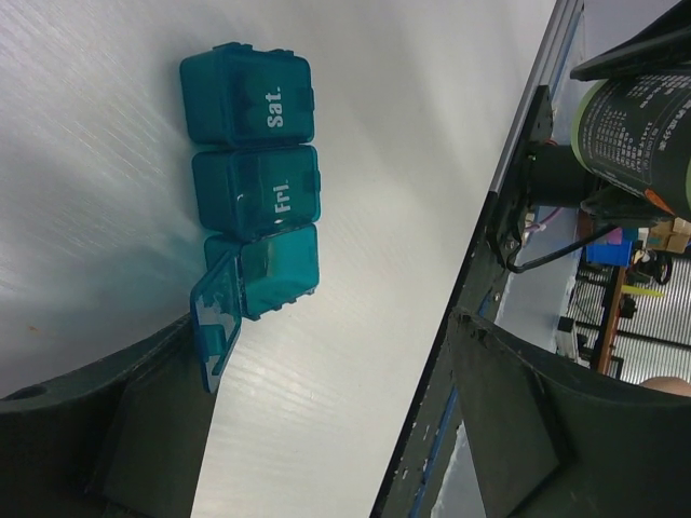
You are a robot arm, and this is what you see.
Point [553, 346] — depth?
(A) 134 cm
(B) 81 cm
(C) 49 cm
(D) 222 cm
(B)

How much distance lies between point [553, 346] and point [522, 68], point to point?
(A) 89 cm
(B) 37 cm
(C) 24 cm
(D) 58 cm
(D)

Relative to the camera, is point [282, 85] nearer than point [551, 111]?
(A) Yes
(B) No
(A)

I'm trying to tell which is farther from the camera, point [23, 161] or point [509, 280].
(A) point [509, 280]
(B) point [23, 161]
(A)

